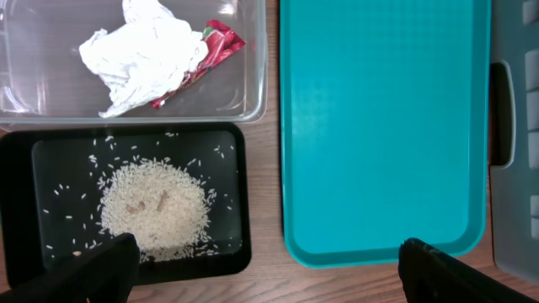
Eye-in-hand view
[request] what sideways move puts the gripper in line with the teal tray at pixel column 384, row 59?
[reply] Should be 0.160 m to the right.
[request] Side offset from my fingertips to the black tray at pixel column 44, row 155?
[reply] Best guess: 0.277 m to the left.
[request] how far ahead along the gripper direction is the teal tray at pixel column 384, row 59
[reply] About 0.330 m.
[request] What depth would a depth sensor at the camera report for the black tray at pixel column 44, row 155?
[reply] Somewhere near 0.331 m.
[request] What vertical correction in the tool frame aligns the tool tip with the teal tray at pixel column 384, row 59?
[reply] A correction of 0.021 m up.
